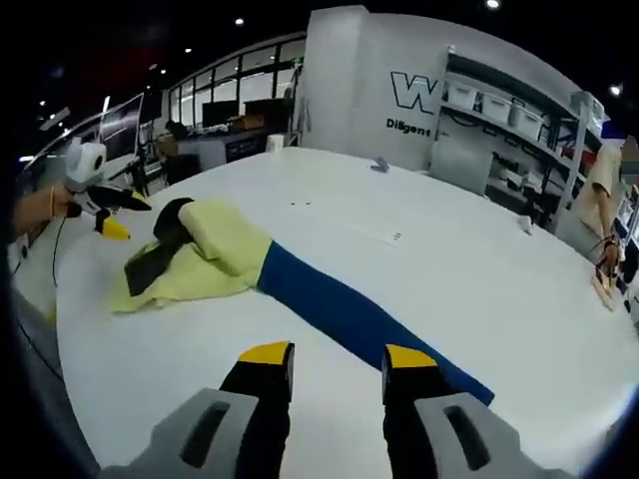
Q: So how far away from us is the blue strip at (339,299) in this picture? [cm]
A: I'd estimate 23.7 cm.
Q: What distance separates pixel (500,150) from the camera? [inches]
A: Looks like 63.2 in.
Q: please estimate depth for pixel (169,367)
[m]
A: 0.146 m or so.
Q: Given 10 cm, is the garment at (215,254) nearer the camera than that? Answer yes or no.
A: No.
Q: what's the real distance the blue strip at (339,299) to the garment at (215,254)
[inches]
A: About 7.1 in, straight-line.
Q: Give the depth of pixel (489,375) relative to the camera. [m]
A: About 0.163 m.
